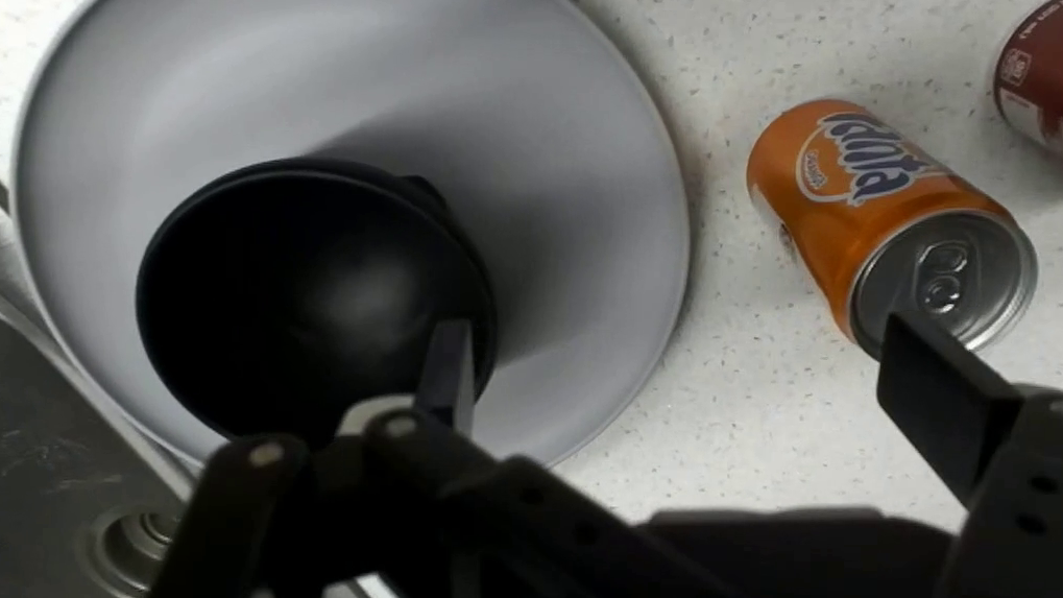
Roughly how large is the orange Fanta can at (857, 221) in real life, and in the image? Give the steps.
True size: about 10.8 cm
Edge pixels: (754, 144), (1003, 331)
Size in the image = sqrt((1003 - 754)^2 + (331 - 144)^2) = 311 px
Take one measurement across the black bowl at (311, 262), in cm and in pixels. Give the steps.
True size: about 11.8 cm
Edge pixels: (147, 352), (472, 245)
Size in the image = sqrt((472 - 147)^2 + (352 - 245)^2) = 342 px
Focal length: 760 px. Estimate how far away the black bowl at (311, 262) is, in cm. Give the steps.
Depth = focal length * true size / size in the image = 760 * 11.8 / 342 = 26.2 cm
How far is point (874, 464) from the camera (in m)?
0.388
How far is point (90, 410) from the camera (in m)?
0.519
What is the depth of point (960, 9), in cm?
28.3
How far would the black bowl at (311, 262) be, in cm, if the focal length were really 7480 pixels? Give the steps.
Depth = focal length * true size / size in the image = 7480 * 11.8 / 342 = 258.1 cm
